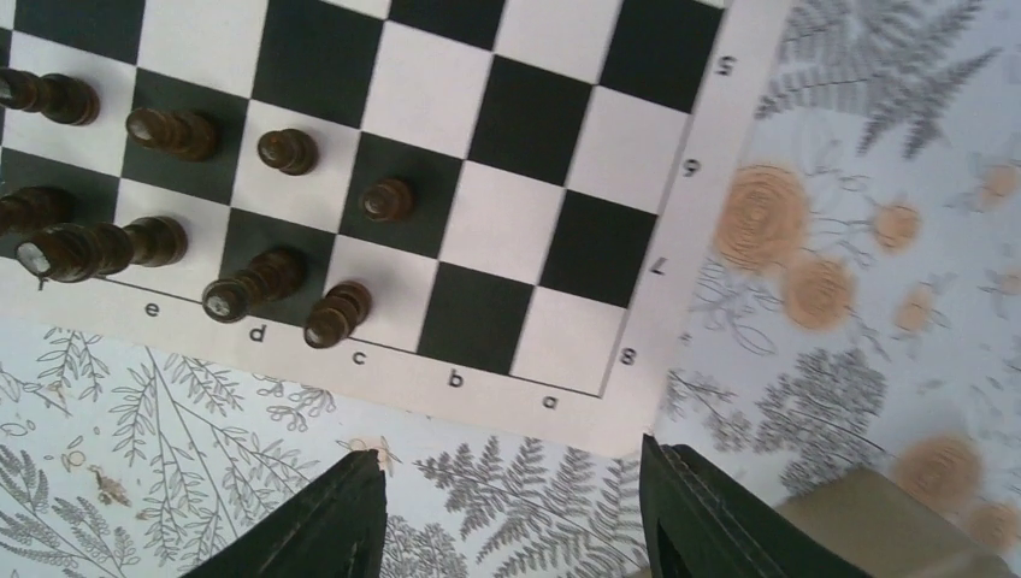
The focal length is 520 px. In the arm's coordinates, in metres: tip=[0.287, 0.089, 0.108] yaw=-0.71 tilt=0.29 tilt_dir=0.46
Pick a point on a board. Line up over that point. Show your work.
Board: at (554, 111)
Where the gripper would land: (495, 337)
Error right in the picture ≈ 0.022 m
Error up in the picture ≈ 0.082 m
Picture right, in the arm's axes = (cos(yaw), sin(yaw)) = (cos(-0.71), sin(-0.71)) = (0.758, -0.652)
Picture up, in the arm's axes = (-sin(yaw), cos(yaw)) = (0.652, 0.758)
Move = error right * picture right + error up * picture up = 0.022 * (0.758, -0.652) + 0.082 * (0.652, 0.758) = (0.070, 0.048) m
Target = tip + move = (0.287, 0.089) + (0.070, 0.048) = (0.357, 0.137) m
Distance to move = sqrt(0.070^2 + 0.048^2) = 0.085 m
Lined up already (within 0.02 m)? 0.085 >= 0.02, so no
